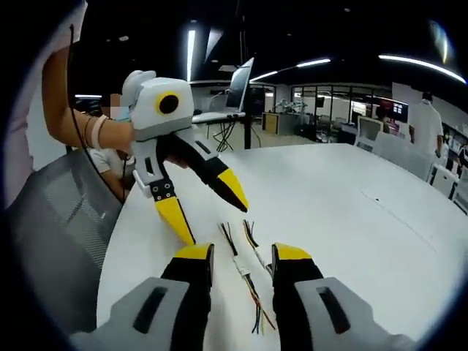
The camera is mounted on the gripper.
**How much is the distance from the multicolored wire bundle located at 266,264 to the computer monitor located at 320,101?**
It comes to 199.9 inches.

